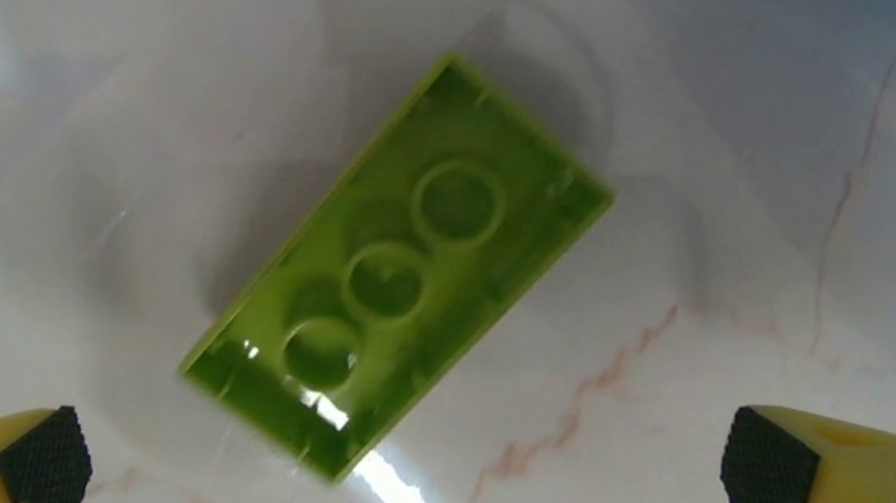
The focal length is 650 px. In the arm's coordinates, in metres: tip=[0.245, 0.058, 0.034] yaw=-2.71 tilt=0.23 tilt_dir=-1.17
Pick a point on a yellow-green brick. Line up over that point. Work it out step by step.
Yellow-green brick: pixel (398, 265)
Spot straight below the gripper: (399, 411)
Error right in the image ~ 0.001 m
Error up in the image ~ 0.023 m
Image right, in the arm's axes = (cos(yaw), sin(yaw)) = (cos(-2.71), sin(-2.71)) = (-0.908, -0.418)
Image up, in the arm's axes = (-sin(yaw), cos(yaw)) = (0.418, -0.908)
Move = error right * image right + error up * image up = 0.001 * (-0.908, -0.418) + 0.023 * (0.418, -0.908) = (0.009, -0.021) m
Goal = tip + move = (0.245, 0.058) + (0.009, -0.021) = (0.254, 0.037) m
Distance to move = sqrt(0.009**2 + (-0.021)**2) = 0.023 m
Already lined up (within 0.02 m)? 0.023 >= 0.02, so no
